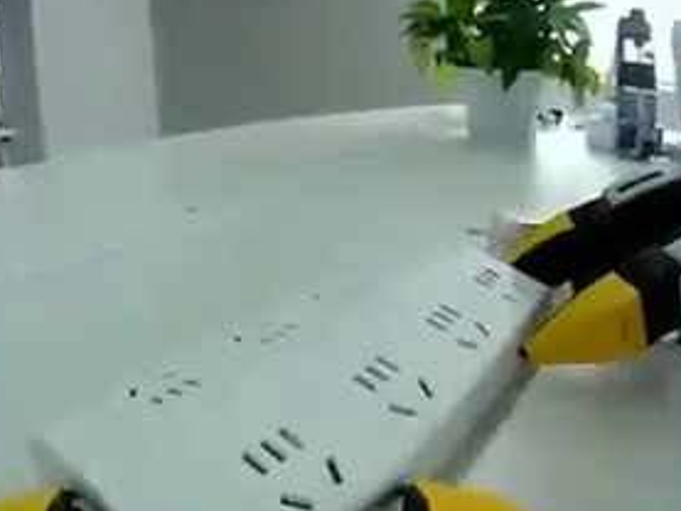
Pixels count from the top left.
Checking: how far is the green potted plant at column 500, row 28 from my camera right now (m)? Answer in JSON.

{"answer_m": 0.787}

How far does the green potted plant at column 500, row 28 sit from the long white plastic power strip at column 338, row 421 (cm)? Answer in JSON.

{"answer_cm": 82.3}

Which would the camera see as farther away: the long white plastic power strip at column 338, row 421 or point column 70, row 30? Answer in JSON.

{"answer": "point column 70, row 30"}

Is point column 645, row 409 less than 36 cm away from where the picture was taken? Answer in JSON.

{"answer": true}

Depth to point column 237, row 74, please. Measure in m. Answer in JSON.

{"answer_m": 3.102}

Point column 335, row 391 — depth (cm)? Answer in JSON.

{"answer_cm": 14.6}

